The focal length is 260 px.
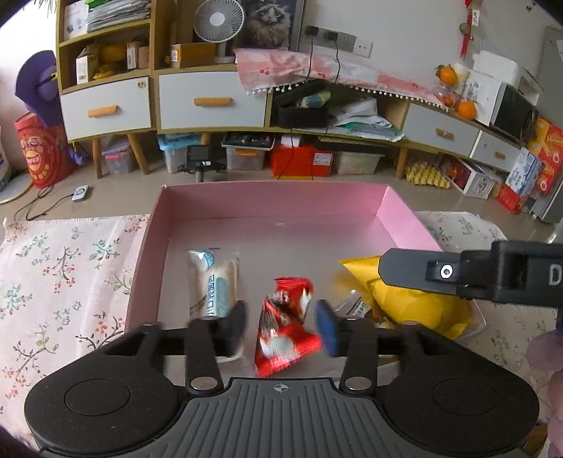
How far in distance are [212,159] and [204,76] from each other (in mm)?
280

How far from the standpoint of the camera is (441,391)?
0.048 meters

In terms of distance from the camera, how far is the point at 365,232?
11.04 inches

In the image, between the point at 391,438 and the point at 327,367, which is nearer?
the point at 391,438

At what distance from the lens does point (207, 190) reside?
242mm

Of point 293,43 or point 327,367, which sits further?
point 293,43

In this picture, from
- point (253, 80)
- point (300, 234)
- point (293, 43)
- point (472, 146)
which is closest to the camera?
point (300, 234)

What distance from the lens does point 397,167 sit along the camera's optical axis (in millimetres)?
1104

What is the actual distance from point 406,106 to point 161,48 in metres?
0.911

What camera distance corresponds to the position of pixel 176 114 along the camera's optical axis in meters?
0.741

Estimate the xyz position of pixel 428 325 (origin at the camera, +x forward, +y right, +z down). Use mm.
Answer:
(142, 92, 52)

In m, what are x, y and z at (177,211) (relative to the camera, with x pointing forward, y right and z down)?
(0.244, -0.104, -0.031)

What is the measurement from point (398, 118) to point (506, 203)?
3.218 feet

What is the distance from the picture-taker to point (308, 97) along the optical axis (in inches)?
30.02

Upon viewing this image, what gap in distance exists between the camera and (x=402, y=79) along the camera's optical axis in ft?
2.693

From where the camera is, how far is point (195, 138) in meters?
0.858

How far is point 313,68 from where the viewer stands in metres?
0.728

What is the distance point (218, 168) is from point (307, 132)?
1.115 feet

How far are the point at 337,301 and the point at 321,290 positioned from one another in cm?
1.7

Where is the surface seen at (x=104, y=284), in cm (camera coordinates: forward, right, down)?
(19.3, -15.8, 3.6)

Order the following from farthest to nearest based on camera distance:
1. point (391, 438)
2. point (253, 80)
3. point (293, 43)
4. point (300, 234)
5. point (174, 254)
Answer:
point (293, 43) → point (253, 80) → point (300, 234) → point (174, 254) → point (391, 438)

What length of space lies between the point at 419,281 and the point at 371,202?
20.3 centimetres
